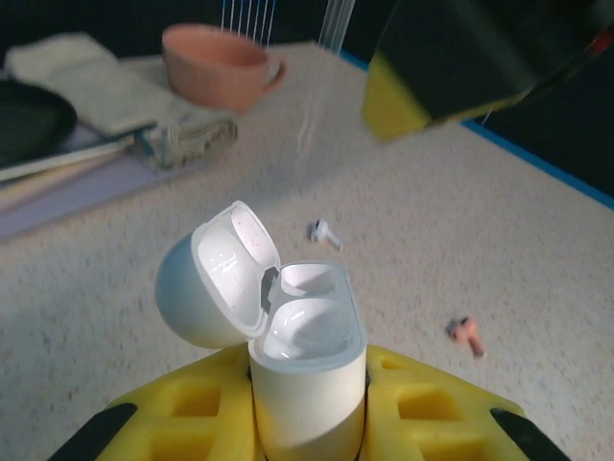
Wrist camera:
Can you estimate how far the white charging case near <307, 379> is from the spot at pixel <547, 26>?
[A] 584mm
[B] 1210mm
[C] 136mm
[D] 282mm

C

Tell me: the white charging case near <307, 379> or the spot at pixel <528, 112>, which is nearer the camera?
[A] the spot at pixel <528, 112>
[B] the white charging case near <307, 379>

B

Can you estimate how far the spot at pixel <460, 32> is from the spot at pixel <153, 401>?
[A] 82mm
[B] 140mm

B

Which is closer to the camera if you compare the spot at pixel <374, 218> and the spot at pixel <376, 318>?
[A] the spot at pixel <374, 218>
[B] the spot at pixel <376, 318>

B

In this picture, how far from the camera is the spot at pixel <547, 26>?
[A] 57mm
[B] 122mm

B

